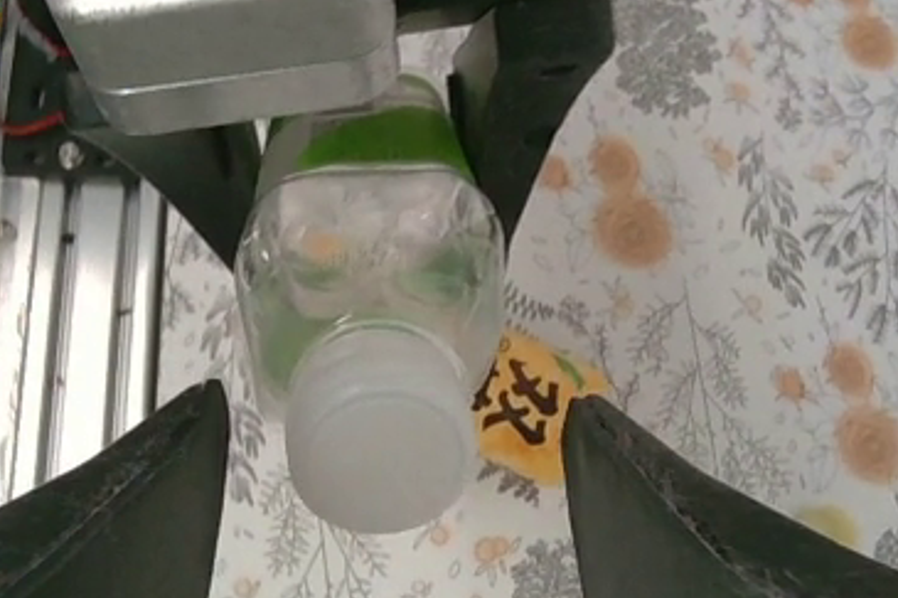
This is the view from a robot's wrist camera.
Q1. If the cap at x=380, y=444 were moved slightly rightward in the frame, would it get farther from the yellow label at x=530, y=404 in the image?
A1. no

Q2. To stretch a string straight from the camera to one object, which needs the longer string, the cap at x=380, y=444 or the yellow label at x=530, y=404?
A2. the yellow label

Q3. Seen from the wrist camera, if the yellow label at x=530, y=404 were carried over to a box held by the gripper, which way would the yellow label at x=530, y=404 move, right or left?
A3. left

